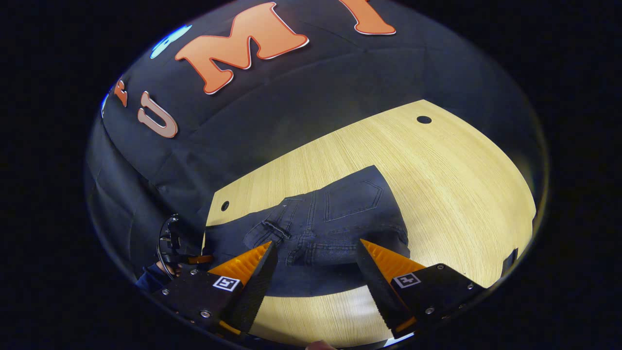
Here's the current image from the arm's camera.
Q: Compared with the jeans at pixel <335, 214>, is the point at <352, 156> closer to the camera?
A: Nope
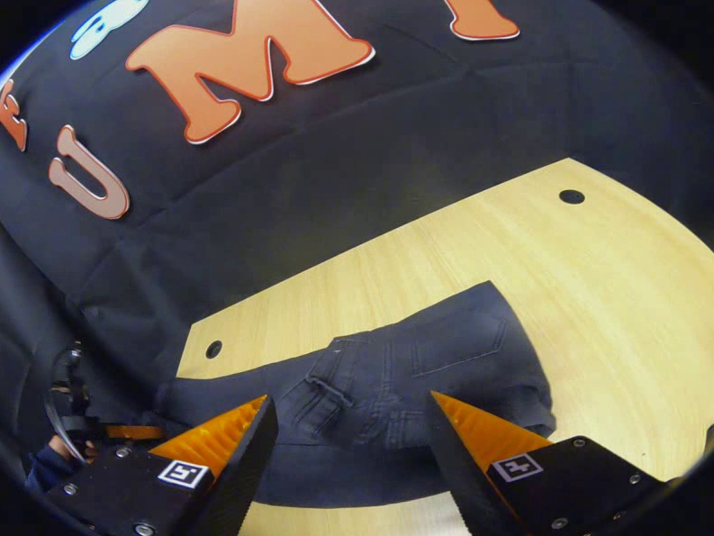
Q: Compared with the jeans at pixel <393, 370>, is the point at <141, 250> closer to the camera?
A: Nope
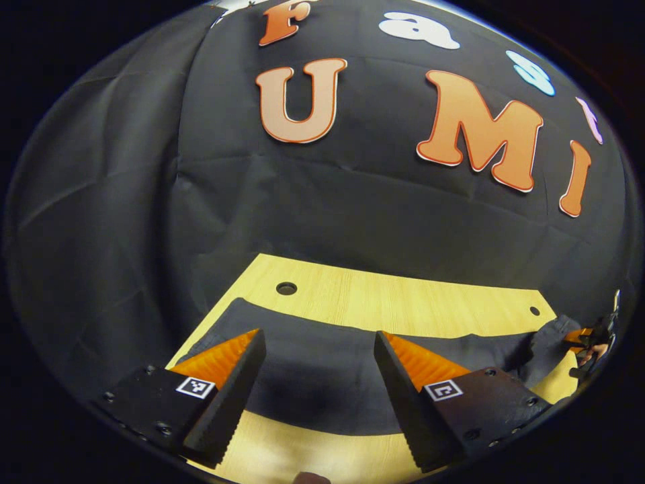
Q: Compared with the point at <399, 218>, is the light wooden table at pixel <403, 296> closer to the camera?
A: Nope
